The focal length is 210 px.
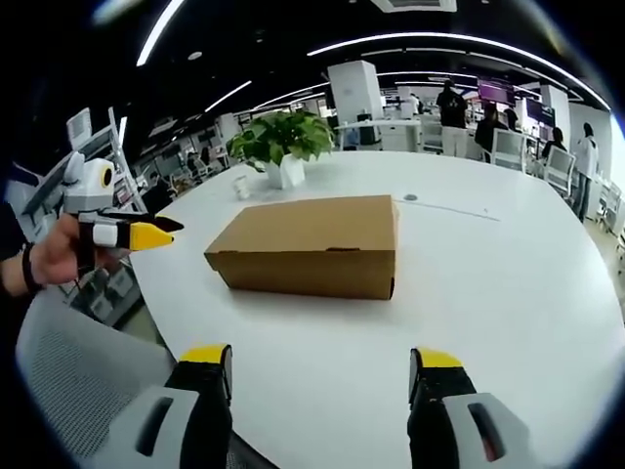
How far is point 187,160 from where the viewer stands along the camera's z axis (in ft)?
15.21

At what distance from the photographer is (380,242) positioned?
237mm

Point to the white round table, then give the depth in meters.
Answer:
(488, 293), 0.231 meters

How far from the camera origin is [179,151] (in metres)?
4.41

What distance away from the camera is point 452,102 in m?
1.64

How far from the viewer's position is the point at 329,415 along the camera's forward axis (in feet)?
0.55

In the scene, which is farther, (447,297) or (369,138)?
(369,138)

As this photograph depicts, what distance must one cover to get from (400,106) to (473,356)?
5860mm

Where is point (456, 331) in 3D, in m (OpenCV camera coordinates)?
(0.172, 0.101, 0.207)

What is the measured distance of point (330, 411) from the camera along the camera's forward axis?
171 millimetres

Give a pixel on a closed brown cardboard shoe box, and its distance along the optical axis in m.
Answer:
[312, 243], 0.264 m

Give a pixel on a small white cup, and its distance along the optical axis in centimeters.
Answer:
[241, 187], 74.1 centimeters

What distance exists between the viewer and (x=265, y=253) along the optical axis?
27.4cm

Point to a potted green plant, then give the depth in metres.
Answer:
(284,142), 0.613 metres

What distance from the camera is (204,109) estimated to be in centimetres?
427.3

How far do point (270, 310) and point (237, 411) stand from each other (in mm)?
163

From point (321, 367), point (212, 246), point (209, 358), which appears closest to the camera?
point (209, 358)

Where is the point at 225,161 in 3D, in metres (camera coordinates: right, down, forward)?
(-2.473, -2.336, 4.577)

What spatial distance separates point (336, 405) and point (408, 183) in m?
0.61

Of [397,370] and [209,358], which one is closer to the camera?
[209,358]

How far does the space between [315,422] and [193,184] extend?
5569 millimetres

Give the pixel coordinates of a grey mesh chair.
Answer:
(68, 380)
